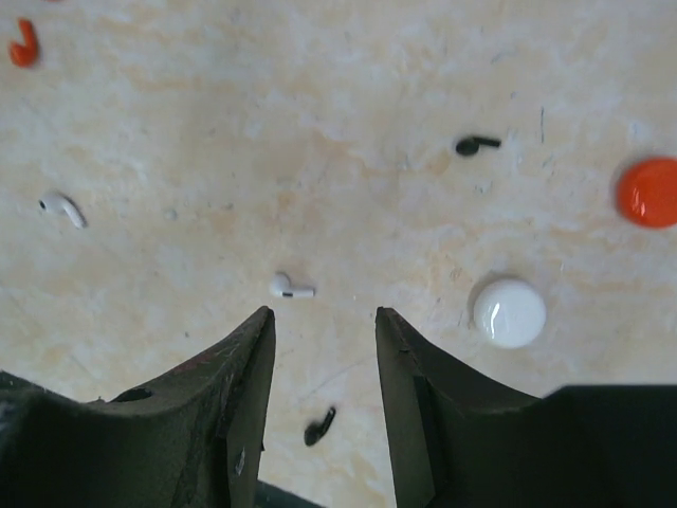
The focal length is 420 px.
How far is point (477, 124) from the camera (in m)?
0.291
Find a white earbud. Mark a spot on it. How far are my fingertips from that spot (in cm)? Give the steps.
Where the fingertips would meet: pixel (328, 313), depth ≈ 14.9 cm
White earbud: pixel (280, 285), depth ≈ 29.9 cm
Ahead = object depth − fingertip depth = 29.9 − 14.9 = 15.0 cm
Right of the fingertips ≈ -3.8 cm
Down from the fingertips ≈ 0.0 cm
Straight-line distance = √(ahead² + right² + down²) = √(15.0² + (-3.8)² + 0.0²) = 15.5 cm
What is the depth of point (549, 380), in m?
0.311
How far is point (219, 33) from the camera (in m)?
0.286
